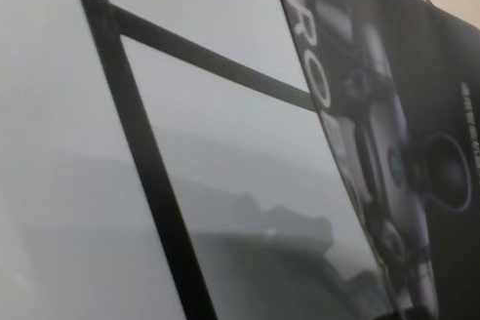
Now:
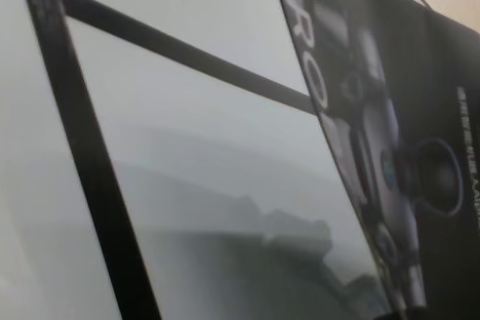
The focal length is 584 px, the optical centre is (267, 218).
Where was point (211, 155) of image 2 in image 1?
[245, 158]
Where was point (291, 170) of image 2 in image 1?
[314, 169]
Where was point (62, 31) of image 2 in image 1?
[119, 49]
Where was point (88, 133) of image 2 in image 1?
[145, 141]
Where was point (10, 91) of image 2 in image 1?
[82, 105]
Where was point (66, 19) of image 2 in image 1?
[121, 37]
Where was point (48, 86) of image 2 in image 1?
[111, 99]
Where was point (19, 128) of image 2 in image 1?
[91, 138]
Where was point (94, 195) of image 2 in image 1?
[154, 197]
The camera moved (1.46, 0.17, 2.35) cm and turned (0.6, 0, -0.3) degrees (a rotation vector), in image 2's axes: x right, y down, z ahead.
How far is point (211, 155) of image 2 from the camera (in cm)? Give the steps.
Same point in image 1: (245, 158)
Lens distortion: small
Corrected for the turn = (245, 158) rotated by (-0.6, 0, 0.3) degrees = (245, 164)
Parallax in x = 245 - 211 = 34 px
Pixels from centre = 245 - 267 = -22 px
Depth = (focal length * move right - pixels from centre * move ahead) / parallax = (584 * 1.46 - (-22) * 2.35) / 34 = (852.64 - (-51.7)) / 34 = 904.34 / 34 = 26.6 cm
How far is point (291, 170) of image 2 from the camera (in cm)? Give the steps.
Same point in image 1: (314, 169)
Lens distortion: small
Corrected for the turn = (314, 169) rotated by (-0.6, 0, 0.3) degrees = (314, 175)
Parallax in x = 314 - 291 = 23 px
Pixels from centre = 314 - 267 = 47 px
Depth = (focal length * move right - pixels from centre * move ahead) / parallax = (584 * 1.46 - 47 * 2.35) / 23 = (852.64 - 110.45) / 23 = 742.19 / 23 = 32.3 cm
